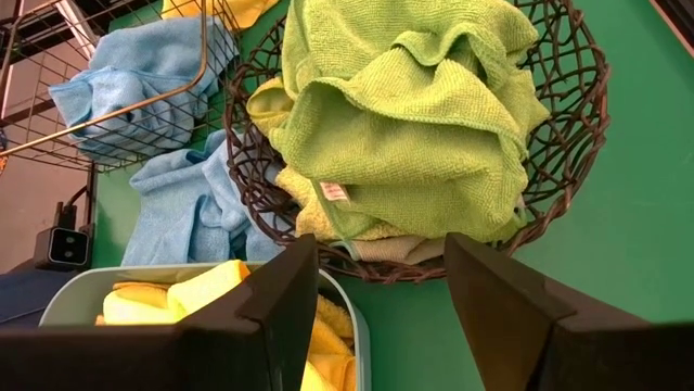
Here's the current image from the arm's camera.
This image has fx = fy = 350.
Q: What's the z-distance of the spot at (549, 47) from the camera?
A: 33.3 cm or so.
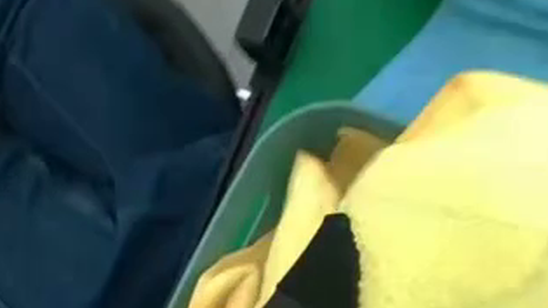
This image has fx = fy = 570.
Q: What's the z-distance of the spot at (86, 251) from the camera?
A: 51.3 cm or so.
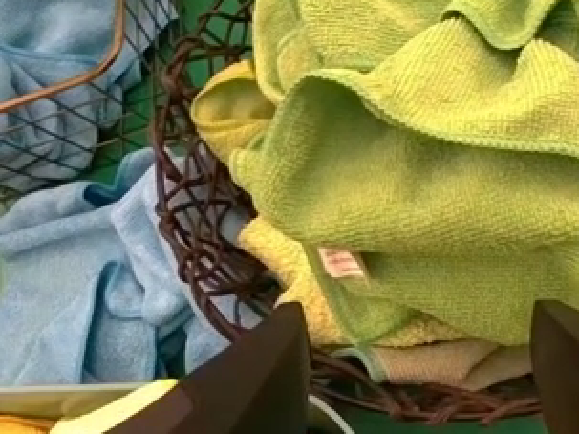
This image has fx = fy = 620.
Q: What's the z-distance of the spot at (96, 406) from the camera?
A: 30.2 cm or so.
